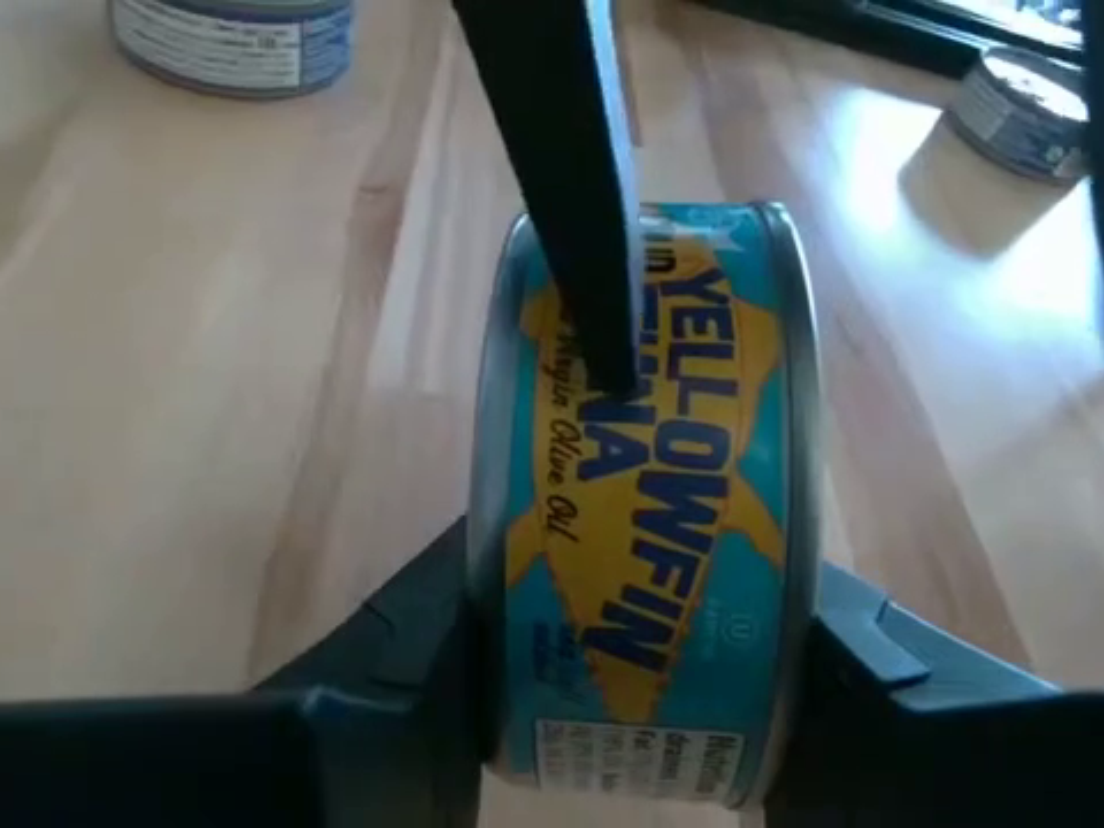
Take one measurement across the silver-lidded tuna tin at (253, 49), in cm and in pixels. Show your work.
True span ≈ 7.5 cm
Endpoints: (123, 49), (350, 49)
Apparent span = 350 - 123 = 227 px
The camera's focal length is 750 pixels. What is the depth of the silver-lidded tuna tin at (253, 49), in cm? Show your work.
Distance = focal length · true span / apparent span = 750 · 7.5 / 227 = 24.8 cm
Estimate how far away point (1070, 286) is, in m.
0.328
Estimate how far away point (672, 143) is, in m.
0.316
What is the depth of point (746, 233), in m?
0.084
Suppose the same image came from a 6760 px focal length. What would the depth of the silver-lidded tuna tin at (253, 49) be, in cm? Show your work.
Distance = focal length · true span / apparent span = 6760 · 7.5 / 227 = 223.3 cm
